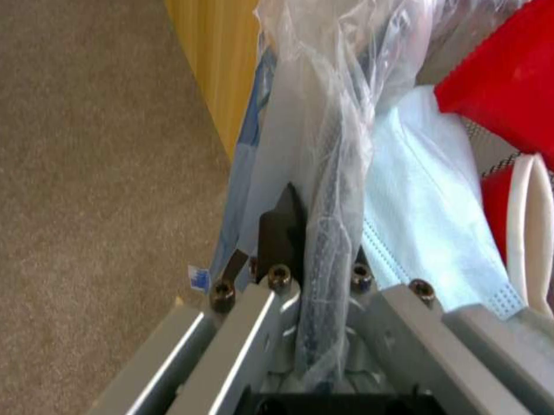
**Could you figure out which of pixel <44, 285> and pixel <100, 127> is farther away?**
Pixel <100, 127> is deeper.

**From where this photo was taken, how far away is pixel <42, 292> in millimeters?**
It's roughly 377mm from the lens.

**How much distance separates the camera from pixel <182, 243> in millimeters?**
I'd say 449mm.

